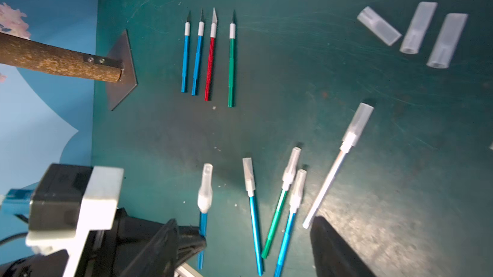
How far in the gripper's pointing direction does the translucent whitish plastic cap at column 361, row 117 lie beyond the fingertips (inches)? roughly 4.6 in
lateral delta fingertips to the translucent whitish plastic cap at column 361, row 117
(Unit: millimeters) right 117 mm
